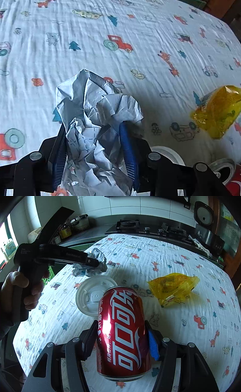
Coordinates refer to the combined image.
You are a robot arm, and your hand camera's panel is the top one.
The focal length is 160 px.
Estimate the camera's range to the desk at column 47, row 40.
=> 7.9in
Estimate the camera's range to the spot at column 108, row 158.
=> 3.8in
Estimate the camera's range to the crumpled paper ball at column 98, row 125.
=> 4.1in
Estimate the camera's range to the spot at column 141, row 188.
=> 2.7in
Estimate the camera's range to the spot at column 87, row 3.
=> 10.6in
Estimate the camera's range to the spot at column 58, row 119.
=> 6.4in
